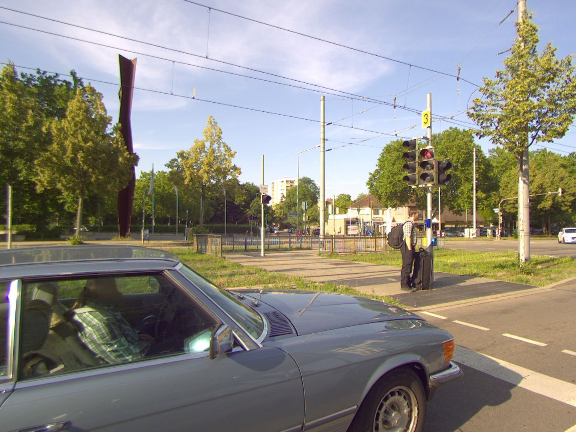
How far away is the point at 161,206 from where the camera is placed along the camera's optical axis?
6328cm

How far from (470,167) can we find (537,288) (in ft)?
165

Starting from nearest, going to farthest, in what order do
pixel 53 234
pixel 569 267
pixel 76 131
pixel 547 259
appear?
pixel 569 267, pixel 547 259, pixel 76 131, pixel 53 234

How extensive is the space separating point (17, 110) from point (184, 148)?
18462mm

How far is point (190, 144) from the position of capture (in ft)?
101

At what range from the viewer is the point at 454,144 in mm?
51732

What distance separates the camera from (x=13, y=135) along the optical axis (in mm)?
12689

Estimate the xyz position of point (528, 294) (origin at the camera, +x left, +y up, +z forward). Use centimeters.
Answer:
(-488, -153, 731)

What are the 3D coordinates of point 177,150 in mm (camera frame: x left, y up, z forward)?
(9267, 5286, 29704)

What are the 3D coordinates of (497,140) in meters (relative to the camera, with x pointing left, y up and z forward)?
(-6.23, 2.17, 10.71)

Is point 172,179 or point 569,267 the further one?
point 172,179

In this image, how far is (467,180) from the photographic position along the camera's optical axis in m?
54.5

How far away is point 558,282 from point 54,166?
28372 millimetres

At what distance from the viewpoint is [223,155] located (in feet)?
105

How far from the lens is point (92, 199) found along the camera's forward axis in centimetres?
3869

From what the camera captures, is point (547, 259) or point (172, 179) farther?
point (172, 179)

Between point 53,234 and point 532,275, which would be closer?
point 532,275

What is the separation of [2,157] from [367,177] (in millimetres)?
52394

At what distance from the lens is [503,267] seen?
34.9 feet

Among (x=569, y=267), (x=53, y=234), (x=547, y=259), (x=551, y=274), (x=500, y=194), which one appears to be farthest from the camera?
(x=500, y=194)

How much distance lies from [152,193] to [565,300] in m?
59.6

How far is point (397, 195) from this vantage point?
197 feet

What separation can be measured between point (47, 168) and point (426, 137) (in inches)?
1008
